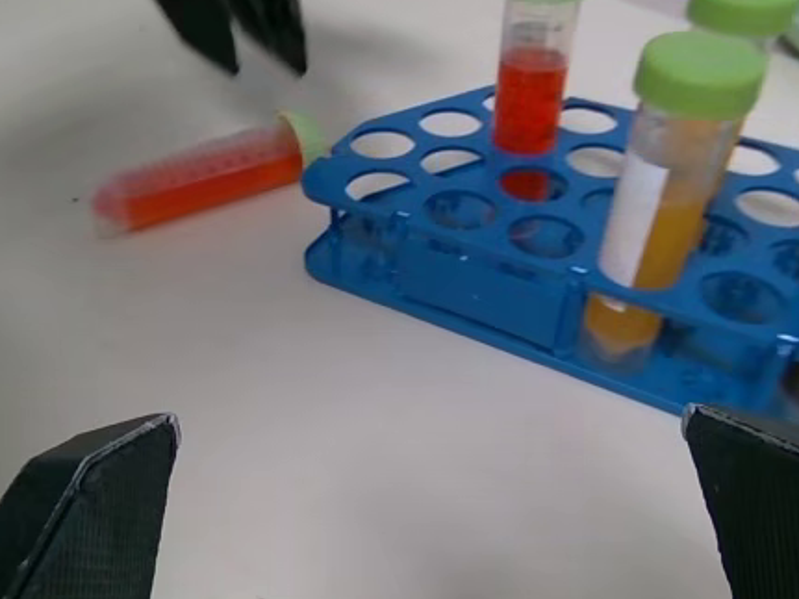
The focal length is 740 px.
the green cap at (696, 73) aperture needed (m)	0.033
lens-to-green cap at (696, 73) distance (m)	0.200
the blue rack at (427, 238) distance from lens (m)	0.276
